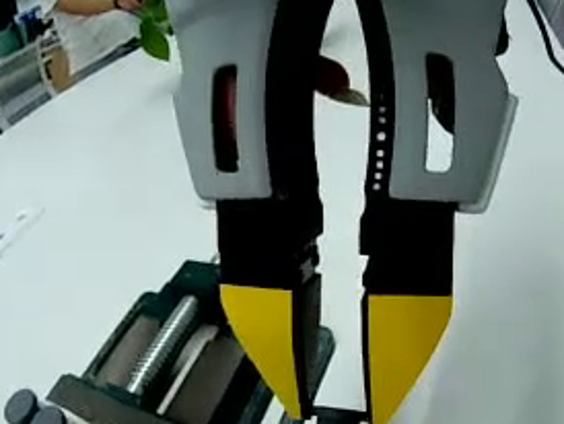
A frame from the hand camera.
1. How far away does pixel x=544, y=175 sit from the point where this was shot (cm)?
About 30.2 centimetres from the camera.
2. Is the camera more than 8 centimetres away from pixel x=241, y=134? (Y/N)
Y
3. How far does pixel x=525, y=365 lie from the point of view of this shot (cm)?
It's roughly 17.7 centimetres from the lens.
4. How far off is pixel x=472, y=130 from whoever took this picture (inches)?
The depth is 3.4 inches.
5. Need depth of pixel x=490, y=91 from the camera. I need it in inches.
3.3 inches or so.
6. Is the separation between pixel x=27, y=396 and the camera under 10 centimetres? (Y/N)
N
